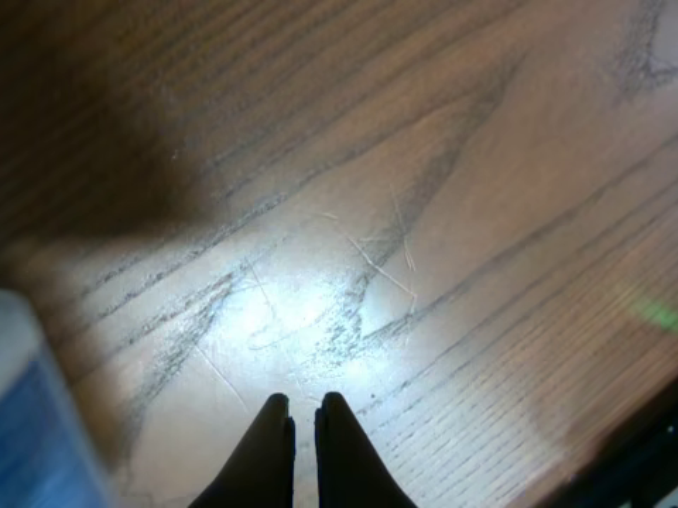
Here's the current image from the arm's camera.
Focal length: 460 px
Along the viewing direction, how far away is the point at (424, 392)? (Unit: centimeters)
About 18.4 cm.
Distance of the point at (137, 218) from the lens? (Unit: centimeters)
Its depth is about 12.4 cm.
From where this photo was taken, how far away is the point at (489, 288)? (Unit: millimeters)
I'd say 179 mm.
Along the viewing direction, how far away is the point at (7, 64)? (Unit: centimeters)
10.2 cm from the camera.
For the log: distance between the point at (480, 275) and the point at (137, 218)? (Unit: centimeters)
Around 12.2 cm, point to point.
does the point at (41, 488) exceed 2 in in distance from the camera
yes
